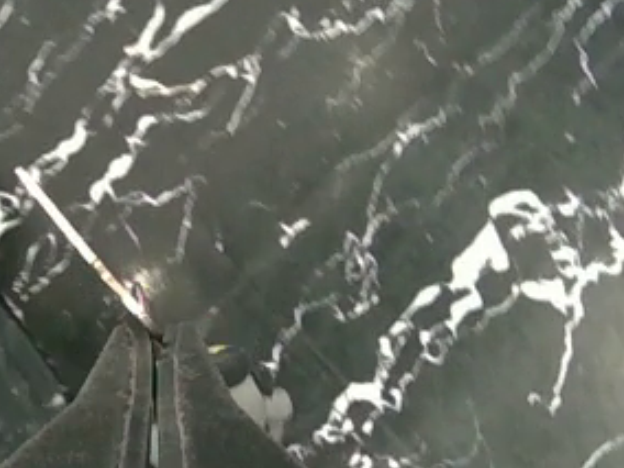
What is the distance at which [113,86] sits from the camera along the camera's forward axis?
0.49m

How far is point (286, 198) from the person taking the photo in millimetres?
448

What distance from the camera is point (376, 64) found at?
1.487ft

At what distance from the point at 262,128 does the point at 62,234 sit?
0.12m

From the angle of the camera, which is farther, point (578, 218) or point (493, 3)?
point (493, 3)

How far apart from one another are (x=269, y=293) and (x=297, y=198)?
0.05 metres

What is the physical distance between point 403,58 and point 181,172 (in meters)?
0.12

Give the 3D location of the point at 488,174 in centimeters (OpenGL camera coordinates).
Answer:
(7.4, 2.6, -42.3)

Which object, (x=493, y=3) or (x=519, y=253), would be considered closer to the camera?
(x=519, y=253)

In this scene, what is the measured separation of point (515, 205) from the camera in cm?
41.6

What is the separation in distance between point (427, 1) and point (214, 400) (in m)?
0.37

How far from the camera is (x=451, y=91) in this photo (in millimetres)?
439

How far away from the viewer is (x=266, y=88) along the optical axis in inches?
18.36

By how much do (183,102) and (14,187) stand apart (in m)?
0.10

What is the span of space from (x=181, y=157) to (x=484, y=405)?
0.610ft

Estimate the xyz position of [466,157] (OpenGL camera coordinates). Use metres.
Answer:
(0.065, 0.034, -0.428)

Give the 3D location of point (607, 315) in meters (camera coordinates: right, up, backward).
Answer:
(0.113, -0.032, -0.394)

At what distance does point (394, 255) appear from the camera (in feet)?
1.39

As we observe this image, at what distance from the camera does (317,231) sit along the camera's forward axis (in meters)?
0.44

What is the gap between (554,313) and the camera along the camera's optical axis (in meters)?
0.40

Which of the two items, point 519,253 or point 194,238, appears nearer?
point 519,253
